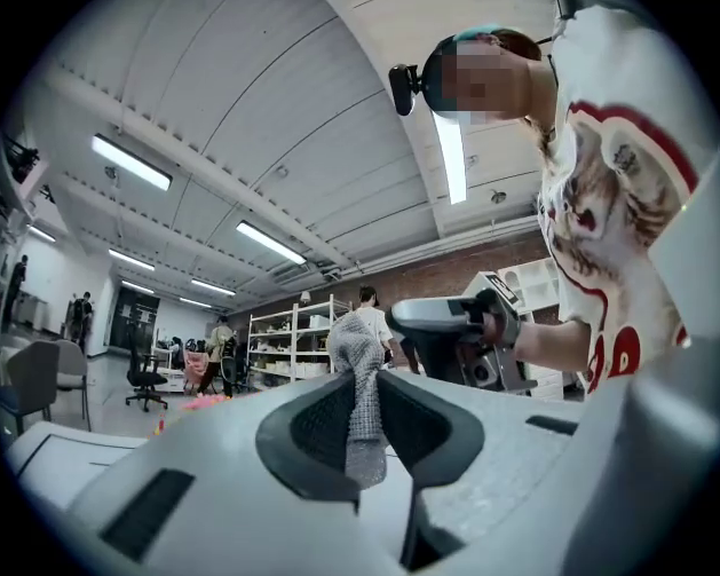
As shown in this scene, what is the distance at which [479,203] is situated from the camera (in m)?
2.18

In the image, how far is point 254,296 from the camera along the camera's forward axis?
16.320 feet

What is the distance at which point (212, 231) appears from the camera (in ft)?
8.22

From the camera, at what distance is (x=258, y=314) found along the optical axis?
17.109ft

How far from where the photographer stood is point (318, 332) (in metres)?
3.34

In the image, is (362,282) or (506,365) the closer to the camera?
(506,365)

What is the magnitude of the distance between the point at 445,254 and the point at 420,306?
3.15m

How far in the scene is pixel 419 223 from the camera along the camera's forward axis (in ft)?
8.85

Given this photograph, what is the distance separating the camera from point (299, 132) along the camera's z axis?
131.3cm

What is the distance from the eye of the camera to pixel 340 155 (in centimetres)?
160.6

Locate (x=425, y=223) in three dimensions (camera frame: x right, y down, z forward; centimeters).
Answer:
(109.5, -108.0, 270.0)

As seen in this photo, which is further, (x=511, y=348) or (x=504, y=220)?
(x=504, y=220)

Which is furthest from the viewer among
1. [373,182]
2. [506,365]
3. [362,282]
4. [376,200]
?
[362,282]

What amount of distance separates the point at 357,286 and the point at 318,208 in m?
1.80

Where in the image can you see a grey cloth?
(357,372)

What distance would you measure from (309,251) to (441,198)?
8.111 ft

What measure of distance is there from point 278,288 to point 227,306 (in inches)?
91.42

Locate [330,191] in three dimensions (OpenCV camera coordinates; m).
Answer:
(-0.394, -1.265, 2.083)
